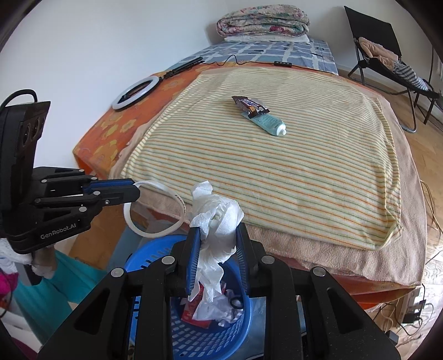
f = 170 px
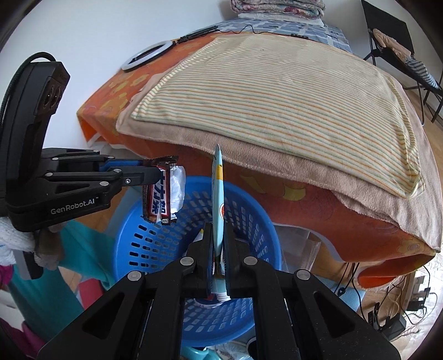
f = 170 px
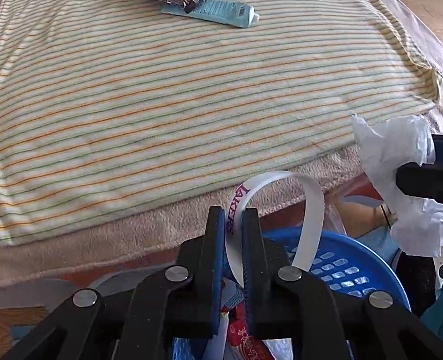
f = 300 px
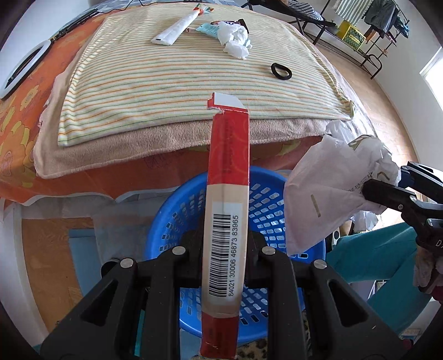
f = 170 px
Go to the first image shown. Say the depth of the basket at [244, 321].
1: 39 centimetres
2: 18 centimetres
2
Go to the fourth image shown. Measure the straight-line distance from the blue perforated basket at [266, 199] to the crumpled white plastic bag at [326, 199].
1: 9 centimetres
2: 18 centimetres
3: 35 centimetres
2
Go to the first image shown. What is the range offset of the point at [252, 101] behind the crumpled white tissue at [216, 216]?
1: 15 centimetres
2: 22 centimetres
2
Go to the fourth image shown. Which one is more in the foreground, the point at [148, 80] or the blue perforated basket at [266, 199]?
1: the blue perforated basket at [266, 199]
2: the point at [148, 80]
2
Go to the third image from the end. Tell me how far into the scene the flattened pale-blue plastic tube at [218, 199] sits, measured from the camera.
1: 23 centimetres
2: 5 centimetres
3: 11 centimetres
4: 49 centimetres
3
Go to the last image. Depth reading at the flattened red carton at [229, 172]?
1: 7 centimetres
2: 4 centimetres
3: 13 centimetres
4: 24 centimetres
1
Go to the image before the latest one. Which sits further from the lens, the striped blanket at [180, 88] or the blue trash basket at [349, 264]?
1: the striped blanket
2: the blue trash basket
2
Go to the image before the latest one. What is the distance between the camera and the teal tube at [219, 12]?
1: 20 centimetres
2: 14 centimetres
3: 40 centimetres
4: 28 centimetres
4
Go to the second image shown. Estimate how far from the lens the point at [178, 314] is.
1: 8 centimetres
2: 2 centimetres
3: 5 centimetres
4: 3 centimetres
3
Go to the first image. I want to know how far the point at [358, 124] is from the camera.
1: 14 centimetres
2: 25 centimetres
2
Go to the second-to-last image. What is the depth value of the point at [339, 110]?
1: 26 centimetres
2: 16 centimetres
1
